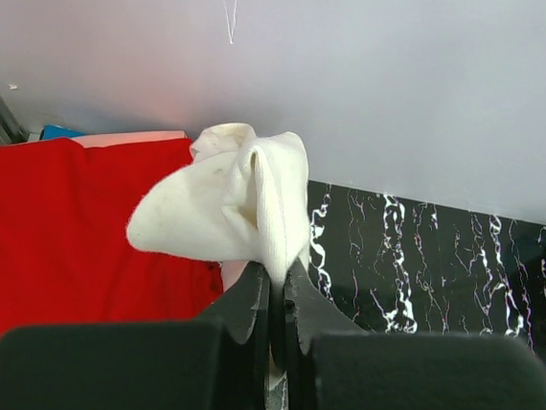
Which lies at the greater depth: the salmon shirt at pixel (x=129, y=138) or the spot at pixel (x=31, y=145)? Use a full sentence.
Given the salmon shirt at pixel (x=129, y=138) and the spot at pixel (x=31, y=145), the farther one from the lens is the salmon shirt at pixel (x=129, y=138).
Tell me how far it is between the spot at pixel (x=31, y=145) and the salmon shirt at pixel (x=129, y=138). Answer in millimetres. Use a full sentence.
Measured in 3D, the distance from the spot at pixel (x=31, y=145) to the salmon shirt at pixel (x=129, y=138) is 100 mm.
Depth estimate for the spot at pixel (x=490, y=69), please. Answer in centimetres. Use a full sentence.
The depth of the spot at pixel (x=490, y=69) is 31.9 cm.
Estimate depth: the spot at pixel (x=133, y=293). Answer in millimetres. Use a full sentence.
Along the camera's viewing axis, the spot at pixel (x=133, y=293) is 347 mm out.
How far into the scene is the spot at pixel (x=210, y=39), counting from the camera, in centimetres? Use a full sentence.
The spot at pixel (x=210, y=39) sits 31.1 cm from the camera.
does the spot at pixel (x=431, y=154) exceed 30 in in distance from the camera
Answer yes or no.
No.
